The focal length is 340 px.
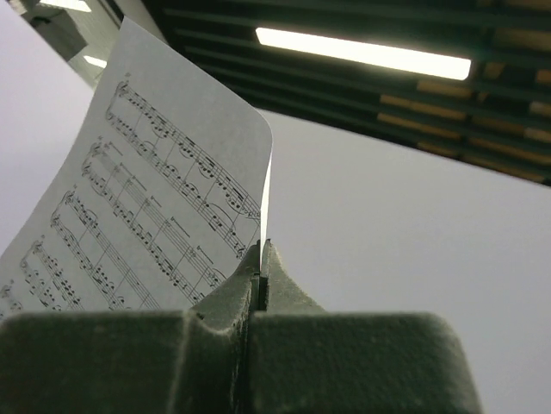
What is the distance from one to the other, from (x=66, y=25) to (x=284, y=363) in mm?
2488

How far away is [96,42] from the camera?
8.980 feet

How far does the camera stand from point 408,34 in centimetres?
168.6

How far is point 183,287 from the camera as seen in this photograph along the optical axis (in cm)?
17.6

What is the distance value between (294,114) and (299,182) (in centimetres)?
195.1

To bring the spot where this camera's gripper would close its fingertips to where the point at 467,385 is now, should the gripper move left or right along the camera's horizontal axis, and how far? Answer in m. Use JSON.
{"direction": "right", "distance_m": 0.023}

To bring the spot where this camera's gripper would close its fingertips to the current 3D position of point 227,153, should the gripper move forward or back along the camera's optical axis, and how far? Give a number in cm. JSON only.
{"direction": "forward", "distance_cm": 2.2}

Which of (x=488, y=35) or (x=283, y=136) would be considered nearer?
(x=283, y=136)

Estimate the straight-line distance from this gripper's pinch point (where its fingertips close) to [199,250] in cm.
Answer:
4.3

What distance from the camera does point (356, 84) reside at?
6.891 ft

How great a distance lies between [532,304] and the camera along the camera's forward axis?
1.733 ft

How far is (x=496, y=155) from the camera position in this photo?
1.93 m

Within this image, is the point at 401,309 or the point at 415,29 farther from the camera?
the point at 415,29

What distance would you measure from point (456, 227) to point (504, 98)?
145.0cm

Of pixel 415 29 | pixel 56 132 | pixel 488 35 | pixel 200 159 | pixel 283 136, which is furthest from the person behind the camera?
pixel 415 29

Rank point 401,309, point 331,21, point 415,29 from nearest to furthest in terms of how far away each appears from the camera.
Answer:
1. point 401,309
2. point 415,29
3. point 331,21

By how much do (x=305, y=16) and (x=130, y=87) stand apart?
2129 millimetres

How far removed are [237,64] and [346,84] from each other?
1.00 meters

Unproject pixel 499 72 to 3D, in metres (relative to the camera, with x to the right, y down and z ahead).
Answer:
(1.036, -0.634, 1.559)

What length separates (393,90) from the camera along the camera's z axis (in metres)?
1.97

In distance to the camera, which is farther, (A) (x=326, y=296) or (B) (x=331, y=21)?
(B) (x=331, y=21)

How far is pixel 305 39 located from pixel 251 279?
2.20 meters

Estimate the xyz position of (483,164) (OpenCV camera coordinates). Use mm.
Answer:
(1250, -270, 2036)

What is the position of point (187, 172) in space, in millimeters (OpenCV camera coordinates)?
(-48, -19, 180)

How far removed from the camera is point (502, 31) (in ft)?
4.62

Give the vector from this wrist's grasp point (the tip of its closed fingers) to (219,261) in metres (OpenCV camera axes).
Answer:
(-0.023, 0.007, 0.022)

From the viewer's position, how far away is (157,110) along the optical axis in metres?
0.19
